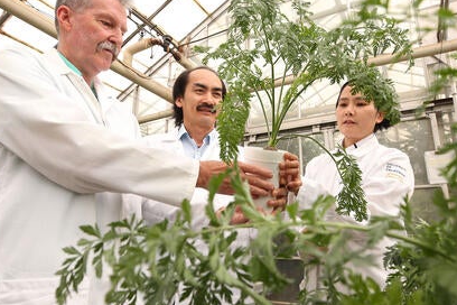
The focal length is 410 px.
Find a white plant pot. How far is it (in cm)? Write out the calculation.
Location: (263, 163)
Edge pixels: (261, 148), (269, 210)
Span in pixels = sqrt((269 - 261)^2 + (210 - 148)^2) = 63 px
Actual span ≈ 14.9 cm
Distance from the camera = focal length * actual span / span in pixels = 410 * 14.9 / 63 = 97.0 cm
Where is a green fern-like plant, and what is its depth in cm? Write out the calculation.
Location: (299, 64)
Edge pixels: (205, 62), (409, 48)
Span in pixels = sqrt((409 - 205)^2 + (62 - 48)^2) = 204 px
Actual span ≈ 48.1 cm
Distance from the camera = focal length * actual span / span in pixels = 410 * 48.1 / 204 = 96.7 cm
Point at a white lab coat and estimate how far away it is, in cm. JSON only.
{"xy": [378, 196], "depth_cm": 145.2}
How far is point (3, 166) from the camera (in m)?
1.08
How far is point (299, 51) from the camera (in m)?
0.96
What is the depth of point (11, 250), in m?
0.99
